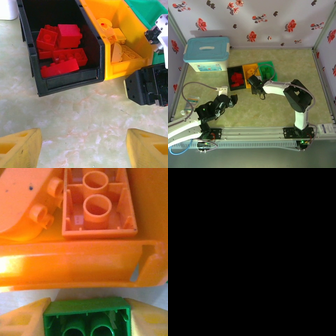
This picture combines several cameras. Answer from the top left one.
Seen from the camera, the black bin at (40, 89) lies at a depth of 19.8 centimeters.
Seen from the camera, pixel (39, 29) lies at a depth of 28.8 centimeters.
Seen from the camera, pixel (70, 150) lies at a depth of 21.0 centimeters.
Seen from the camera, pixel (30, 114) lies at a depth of 22.2 centimeters.
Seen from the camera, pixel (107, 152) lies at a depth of 22.2 centimeters.
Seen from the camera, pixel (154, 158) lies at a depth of 5.8 centimeters.
